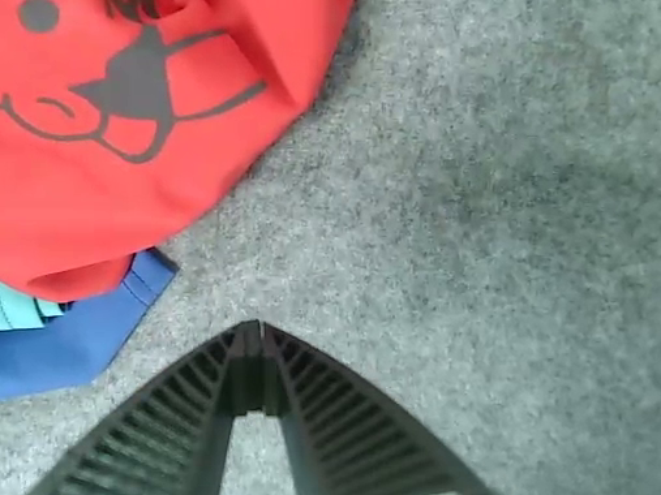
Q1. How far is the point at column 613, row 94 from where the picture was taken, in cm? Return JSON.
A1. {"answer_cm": 21}

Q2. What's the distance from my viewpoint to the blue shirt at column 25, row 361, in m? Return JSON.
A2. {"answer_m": 0.22}

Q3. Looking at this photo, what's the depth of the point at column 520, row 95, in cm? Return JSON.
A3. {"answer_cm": 21}

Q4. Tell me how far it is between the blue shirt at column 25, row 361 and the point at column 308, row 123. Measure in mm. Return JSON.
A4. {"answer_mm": 142}

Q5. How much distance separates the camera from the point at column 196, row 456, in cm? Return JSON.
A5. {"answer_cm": 9}

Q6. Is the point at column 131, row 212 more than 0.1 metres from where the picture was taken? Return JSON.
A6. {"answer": true}

